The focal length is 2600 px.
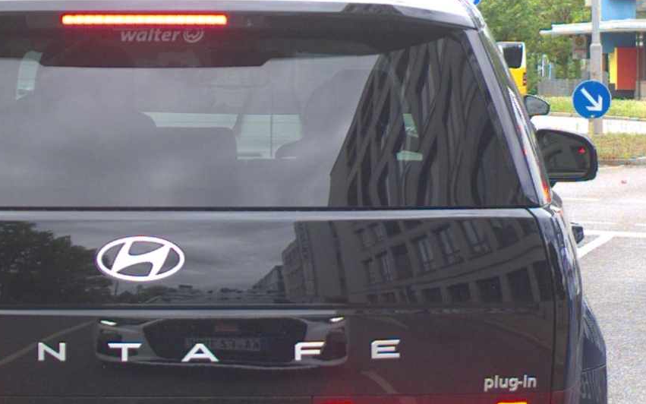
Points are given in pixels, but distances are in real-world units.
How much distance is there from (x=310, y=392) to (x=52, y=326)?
1.65ft

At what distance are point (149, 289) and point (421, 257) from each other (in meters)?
0.53

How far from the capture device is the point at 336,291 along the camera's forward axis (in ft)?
16.2

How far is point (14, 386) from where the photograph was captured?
4972mm

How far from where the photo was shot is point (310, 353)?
16.1 ft

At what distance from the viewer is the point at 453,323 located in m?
4.95

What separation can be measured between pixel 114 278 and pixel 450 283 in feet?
2.06

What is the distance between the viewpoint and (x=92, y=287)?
187 inches

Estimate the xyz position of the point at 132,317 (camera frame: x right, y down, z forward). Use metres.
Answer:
(-0.35, 0.21, 4.80)

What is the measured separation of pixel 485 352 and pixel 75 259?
0.78 meters

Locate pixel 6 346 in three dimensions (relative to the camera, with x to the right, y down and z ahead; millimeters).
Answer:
(-606, 274, 5004)

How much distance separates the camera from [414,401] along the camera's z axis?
4.98m

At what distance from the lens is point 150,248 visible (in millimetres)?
4896

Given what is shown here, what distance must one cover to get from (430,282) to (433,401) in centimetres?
25

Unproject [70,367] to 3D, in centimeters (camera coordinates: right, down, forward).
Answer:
(-49, 32, 506)

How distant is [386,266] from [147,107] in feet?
8.32

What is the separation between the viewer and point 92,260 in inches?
195

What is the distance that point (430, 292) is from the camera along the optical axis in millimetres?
4841
